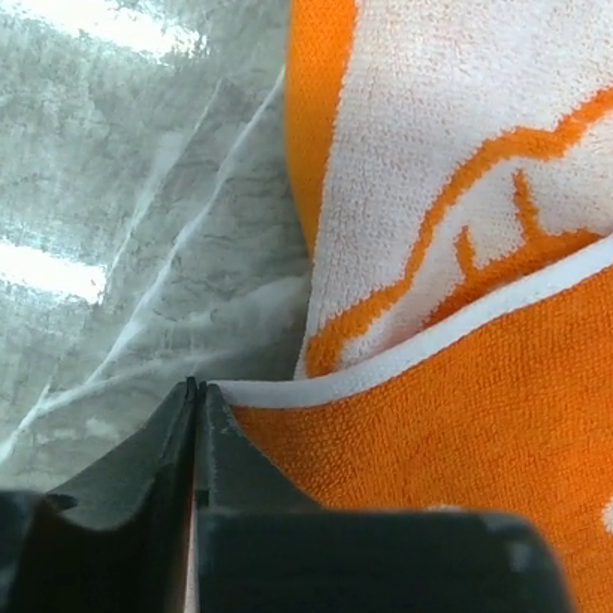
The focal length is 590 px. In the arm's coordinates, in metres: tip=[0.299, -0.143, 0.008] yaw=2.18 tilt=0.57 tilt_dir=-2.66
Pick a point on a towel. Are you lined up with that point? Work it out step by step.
Towel: pixel (494, 118)
Where the gripper would land: (197, 389)
Offset right in the picture ≈ 0.065 m
Offset up in the picture ≈ 0.067 m
Picture right, in the arm's axes = (cos(yaw), sin(yaw)) = (cos(2.18), sin(2.18)) = (-0.572, 0.820)
Picture up, in the arm's axes = (-sin(yaw), cos(yaw)) = (-0.820, -0.572)
Move = offset right · picture right + offset up · picture up = 0.065 · (-0.572, 0.820) + 0.067 · (-0.820, -0.572) = (-0.092, 0.015) m
Target = tip + move = (0.299, -0.143) + (-0.092, 0.015) = (0.207, -0.128) m
Length of the move = √((-0.092)² + 0.015²) = 0.093 m
Lined up (within 0.02 m)? 0.093 ≥ 0.02, so no
